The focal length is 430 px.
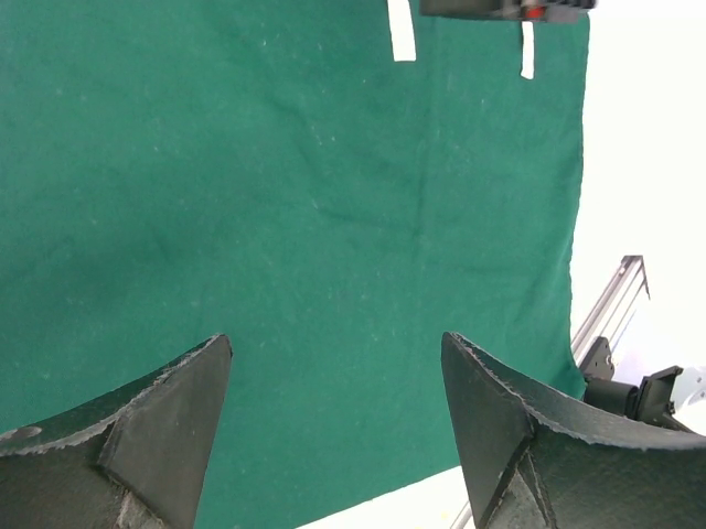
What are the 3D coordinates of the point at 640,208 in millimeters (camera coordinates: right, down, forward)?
(443, -94, 673)

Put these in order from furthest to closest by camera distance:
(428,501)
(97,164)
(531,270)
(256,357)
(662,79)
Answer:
(662,79)
(531,270)
(428,501)
(256,357)
(97,164)

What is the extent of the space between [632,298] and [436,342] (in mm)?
509

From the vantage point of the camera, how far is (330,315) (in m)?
0.315

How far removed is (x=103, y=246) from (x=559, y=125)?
52.0 centimetres

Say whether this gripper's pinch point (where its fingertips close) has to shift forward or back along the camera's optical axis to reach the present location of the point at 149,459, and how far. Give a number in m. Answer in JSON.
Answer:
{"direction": "back", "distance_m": 0.060}

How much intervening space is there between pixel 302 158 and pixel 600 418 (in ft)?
0.839

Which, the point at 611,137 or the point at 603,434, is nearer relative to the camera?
the point at 603,434

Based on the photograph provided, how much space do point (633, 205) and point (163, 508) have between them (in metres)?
0.768

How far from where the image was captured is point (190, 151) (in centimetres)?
24.7

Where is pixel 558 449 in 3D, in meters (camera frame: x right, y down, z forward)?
(0.031, 0.028, 0.066)

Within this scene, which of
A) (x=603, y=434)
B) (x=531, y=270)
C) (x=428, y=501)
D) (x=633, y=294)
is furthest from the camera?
(x=633, y=294)

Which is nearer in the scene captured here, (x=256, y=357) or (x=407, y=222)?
(x=256, y=357)

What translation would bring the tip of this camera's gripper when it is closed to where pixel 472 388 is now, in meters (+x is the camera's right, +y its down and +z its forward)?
(0.037, 0.007, -0.036)

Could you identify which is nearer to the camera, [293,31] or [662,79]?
[293,31]

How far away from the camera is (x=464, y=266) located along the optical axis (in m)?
0.415

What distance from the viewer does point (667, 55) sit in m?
0.553

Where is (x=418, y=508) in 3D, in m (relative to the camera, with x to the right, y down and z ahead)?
(0.052, 0.216, 0.383)

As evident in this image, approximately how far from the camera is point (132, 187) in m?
0.229

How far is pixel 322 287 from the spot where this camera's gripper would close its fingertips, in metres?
0.163

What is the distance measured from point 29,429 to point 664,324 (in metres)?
0.901

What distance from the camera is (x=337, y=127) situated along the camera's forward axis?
315mm

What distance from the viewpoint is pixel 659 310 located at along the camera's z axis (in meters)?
0.742

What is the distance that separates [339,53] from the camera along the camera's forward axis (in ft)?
1.029

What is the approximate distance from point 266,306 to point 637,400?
476 millimetres

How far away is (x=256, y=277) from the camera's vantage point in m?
0.277

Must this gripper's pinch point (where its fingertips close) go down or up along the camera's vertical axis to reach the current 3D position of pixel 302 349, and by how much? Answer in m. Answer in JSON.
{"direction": "down", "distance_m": 0.033}
